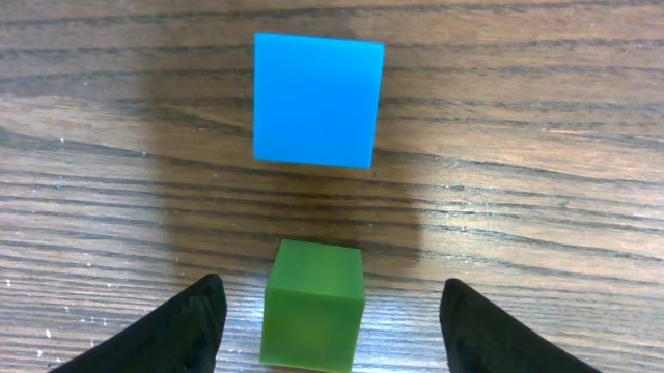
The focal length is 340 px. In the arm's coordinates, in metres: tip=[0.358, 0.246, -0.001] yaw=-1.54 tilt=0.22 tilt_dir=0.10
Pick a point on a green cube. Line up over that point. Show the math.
Green cube: at (314, 309)
Spot straight below the gripper: (331, 294)
Offset right in the image ≈ -0.005 m
Offset up in the image ≈ 0.003 m
Image right, in the arm's axes = (cos(yaw), sin(yaw)) = (cos(-1.54), sin(-1.54)) = (0.031, -1.000)
Image up, in the arm's axes = (-sin(yaw), cos(yaw)) = (1.000, 0.031)
Move = offset right · image right + offset up · image up = -0.005 · (0.031, -1.000) + 0.003 · (1.000, 0.031) = (0.003, 0.005) m
Goal = tip + move = (0.358, 0.246) + (0.003, 0.005) = (0.361, 0.251) m
Length of the move = √(0.003² + 0.005²) = 0.006 m
Lined up before the move (within 0.02 m)? 0.006 < 0.02, so yes
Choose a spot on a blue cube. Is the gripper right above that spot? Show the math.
Blue cube: at (315, 101)
Spot straight below the gripper: (331, 294)
Offset right in the image ≈ -0.004 m
Offset up in the image ≈ 0.055 m
Image right, in the arm's axes = (cos(yaw), sin(yaw)) = (cos(-1.54), sin(-1.54)) = (0.031, -1.000)
Image up, in the arm's axes = (-sin(yaw), cos(yaw)) = (1.000, 0.031)
Move = offset right · image right + offset up · image up = -0.004 · (0.031, -1.000) + 0.055 · (1.000, 0.031) = (0.055, 0.006) m
Goal = tip + move = (0.358, 0.246) + (0.055, 0.006) = (0.413, 0.252) m
Length of the move = √(0.055² + 0.006²) = 0.055 m
Lined up (within 0.02 m)? 0.055 ≥ 0.02, so no
